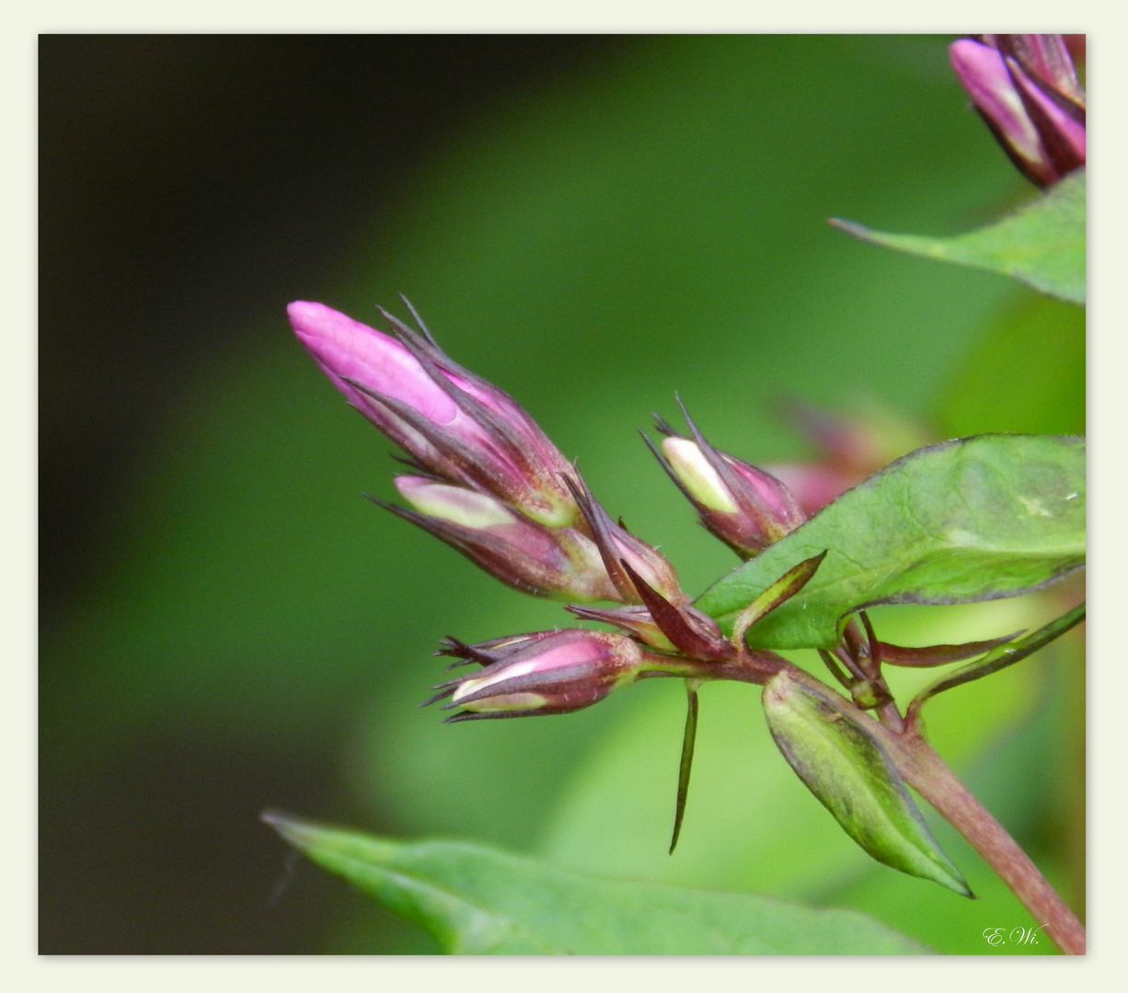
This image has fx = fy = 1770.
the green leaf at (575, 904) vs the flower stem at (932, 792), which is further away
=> the green leaf
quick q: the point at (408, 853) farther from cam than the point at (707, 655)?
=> yep
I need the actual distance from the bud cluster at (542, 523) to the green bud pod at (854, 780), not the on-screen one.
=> 0.020 meters
